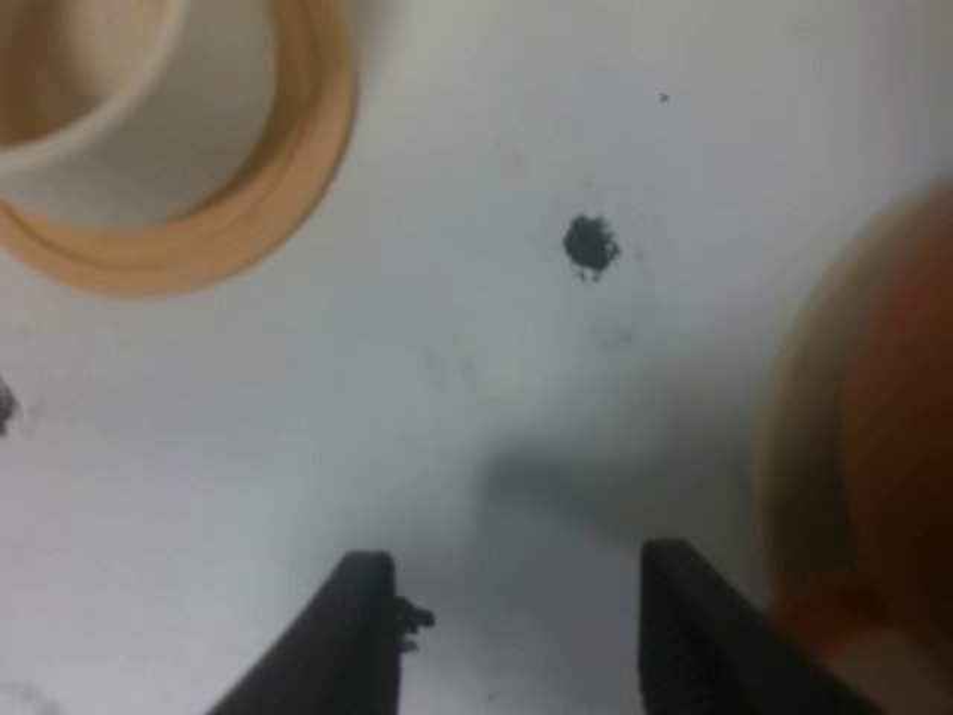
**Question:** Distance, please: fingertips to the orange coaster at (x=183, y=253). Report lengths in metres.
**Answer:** 0.079

